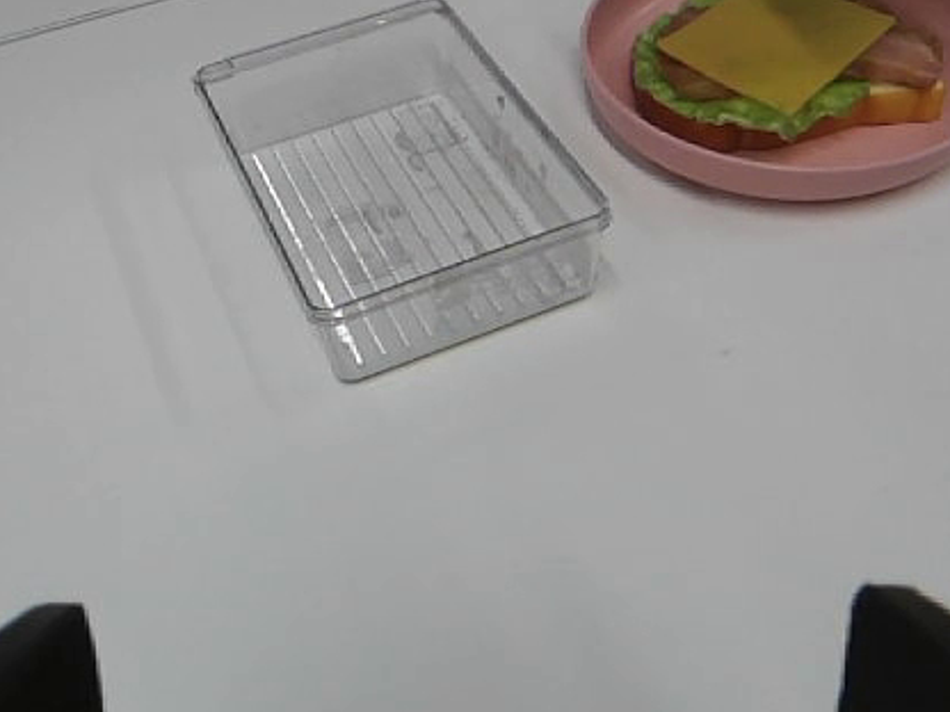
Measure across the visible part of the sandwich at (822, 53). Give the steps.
True span ≈ 15.3 cm
Edge pixels: (633, 87), (932, 34)
Span in pixels = √((932 - 633)² + (87 - 34)²) = 304 px
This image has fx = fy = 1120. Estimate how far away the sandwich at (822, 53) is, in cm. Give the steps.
Distance = focal length × true span / span in pixels = 1120 × 15.3 / 304 = 56.4 cm
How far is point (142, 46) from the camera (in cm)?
65.6
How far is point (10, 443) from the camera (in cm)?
46.8
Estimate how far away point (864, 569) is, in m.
0.404
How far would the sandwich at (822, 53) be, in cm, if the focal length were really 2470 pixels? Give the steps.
Distance = focal length × true span / span in pixels = 2470 × 15.3 / 304 = 124.3 cm
